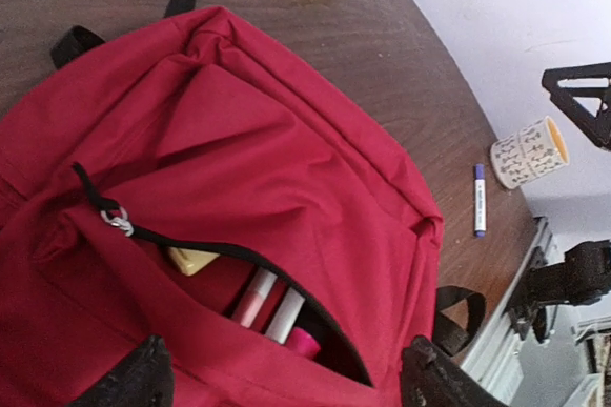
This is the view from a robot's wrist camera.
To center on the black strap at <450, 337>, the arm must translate right.
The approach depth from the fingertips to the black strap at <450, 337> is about 125 millimeters.
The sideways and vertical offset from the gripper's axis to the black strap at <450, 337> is 148 millimeters right and 158 millimeters down.
